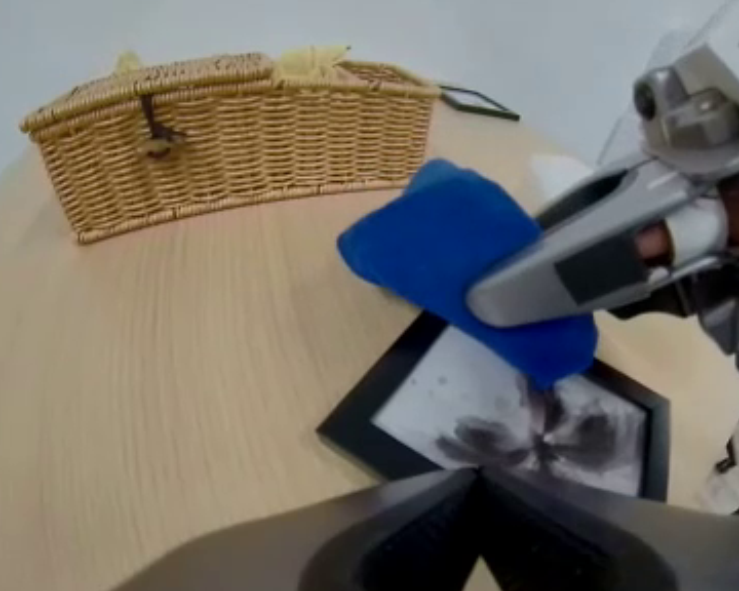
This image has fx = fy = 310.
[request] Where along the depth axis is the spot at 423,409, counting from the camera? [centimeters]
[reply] 12.6 centimeters
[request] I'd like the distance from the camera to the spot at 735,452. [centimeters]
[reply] 71.4 centimeters
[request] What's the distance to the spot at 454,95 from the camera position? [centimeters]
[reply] 62.5 centimeters
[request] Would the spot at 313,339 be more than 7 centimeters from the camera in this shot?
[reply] yep
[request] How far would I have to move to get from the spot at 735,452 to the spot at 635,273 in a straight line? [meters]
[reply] 1.970 meters
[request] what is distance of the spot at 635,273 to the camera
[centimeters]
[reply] 7.6 centimeters
